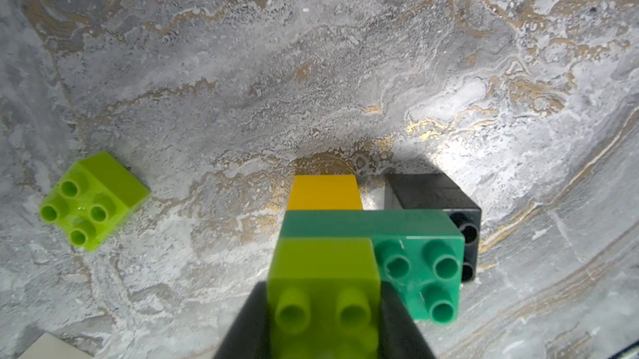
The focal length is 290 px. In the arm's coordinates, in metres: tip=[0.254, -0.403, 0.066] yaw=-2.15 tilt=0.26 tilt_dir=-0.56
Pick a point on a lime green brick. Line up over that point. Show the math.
Lime green brick: pixel (96, 195)
Where the gripper would land: (327, 304)
Error right in the image ≈ -0.104 m
Error up in the image ≈ 0.019 m
Image right, in the arm's axes = (cos(yaw), sin(yaw)) = (cos(-2.15), sin(-2.15)) = (-0.547, -0.837)
Image up, in the arm's axes = (-sin(yaw), cos(yaw)) = (0.837, -0.547)
Move = error right × image right + error up × image up = -0.104 × (-0.547, -0.837) + 0.019 × (0.837, -0.547) = (0.073, 0.077) m
Goal = tip + move = (0.254, -0.403) + (0.073, 0.077) = (0.327, -0.326) m
Distance to move = √(0.073² + 0.077²) = 0.106 m
Already lined up (within 0.02 m)? 0.106 ≥ 0.02, so no
